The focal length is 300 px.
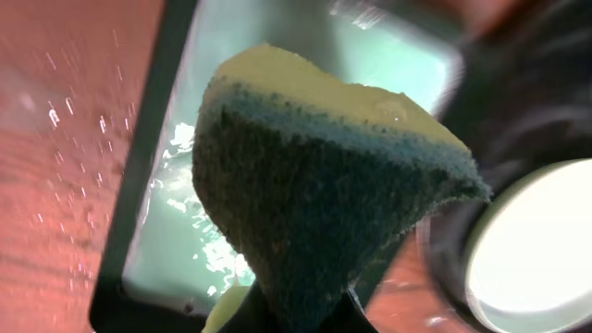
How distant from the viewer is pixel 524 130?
233 millimetres

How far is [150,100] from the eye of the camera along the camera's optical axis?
0.190 meters

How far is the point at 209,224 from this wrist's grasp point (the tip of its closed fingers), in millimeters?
144

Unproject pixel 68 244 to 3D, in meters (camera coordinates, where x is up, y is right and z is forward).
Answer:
(-0.057, -0.168, 0.218)

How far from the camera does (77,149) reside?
0.640ft

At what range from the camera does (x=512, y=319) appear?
30.2cm

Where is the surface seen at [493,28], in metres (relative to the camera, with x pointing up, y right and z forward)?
(0.096, 0.135, 0.205)

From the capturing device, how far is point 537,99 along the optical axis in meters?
0.224

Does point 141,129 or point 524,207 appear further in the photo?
point 524,207

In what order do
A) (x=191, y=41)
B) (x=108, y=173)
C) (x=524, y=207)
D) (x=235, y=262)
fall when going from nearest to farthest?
1. (x=191, y=41)
2. (x=108, y=173)
3. (x=235, y=262)
4. (x=524, y=207)

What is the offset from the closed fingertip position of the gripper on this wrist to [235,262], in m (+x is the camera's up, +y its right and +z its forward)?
(-0.042, -0.049, 0.144)

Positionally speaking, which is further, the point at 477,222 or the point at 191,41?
the point at 477,222

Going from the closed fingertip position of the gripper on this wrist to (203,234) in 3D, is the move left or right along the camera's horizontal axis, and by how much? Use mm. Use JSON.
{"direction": "left", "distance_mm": 71}

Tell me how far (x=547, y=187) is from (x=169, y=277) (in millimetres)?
323

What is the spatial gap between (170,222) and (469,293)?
28.0cm

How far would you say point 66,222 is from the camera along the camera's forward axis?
0.212 m

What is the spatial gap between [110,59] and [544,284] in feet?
1.387

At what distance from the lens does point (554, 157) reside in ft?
0.808

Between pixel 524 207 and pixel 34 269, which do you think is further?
pixel 524 207

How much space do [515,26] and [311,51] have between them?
14.5 centimetres

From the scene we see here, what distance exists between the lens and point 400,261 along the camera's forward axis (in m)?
0.272

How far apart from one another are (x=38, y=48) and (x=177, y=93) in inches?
3.13

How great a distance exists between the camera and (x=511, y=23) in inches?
8.08

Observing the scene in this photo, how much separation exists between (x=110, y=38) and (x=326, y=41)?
12.9cm

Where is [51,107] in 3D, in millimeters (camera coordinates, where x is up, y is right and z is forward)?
(37, -153, 184)

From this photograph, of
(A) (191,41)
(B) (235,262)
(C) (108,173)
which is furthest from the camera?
(B) (235,262)

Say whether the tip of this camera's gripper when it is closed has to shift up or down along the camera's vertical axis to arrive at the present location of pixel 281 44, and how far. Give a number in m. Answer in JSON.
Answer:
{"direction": "up", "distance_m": 0.109}
